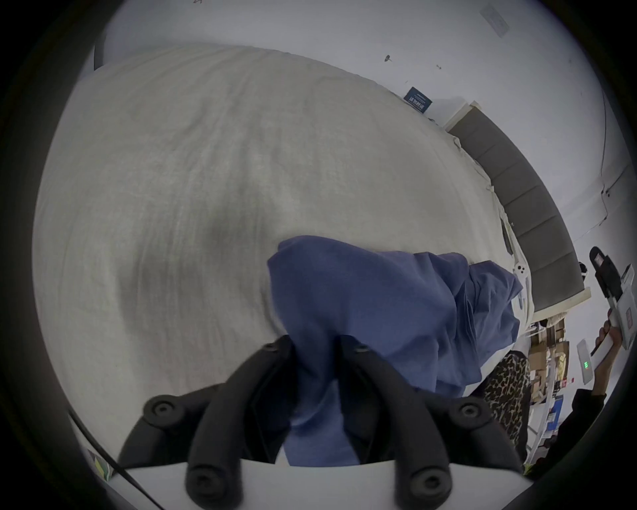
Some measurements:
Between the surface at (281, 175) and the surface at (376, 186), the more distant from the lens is the surface at (376, 186).
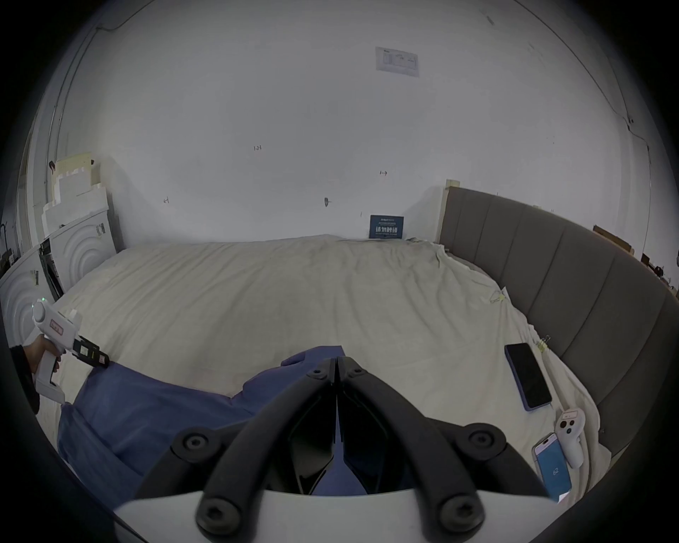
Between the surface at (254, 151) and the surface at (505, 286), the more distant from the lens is the surface at (254, 151).
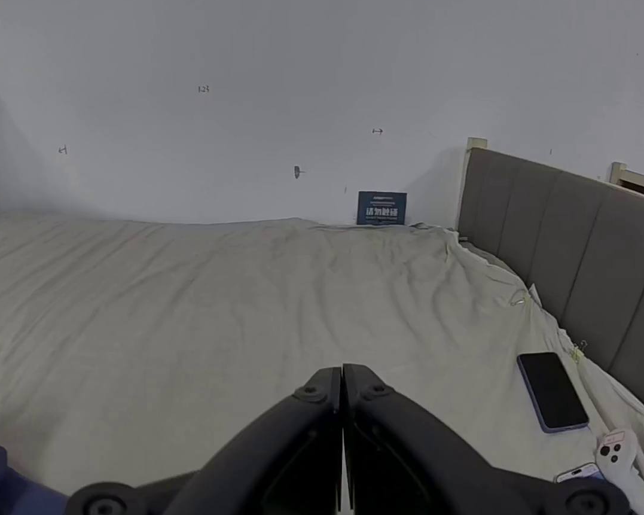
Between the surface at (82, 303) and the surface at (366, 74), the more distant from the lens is the surface at (366, 74).
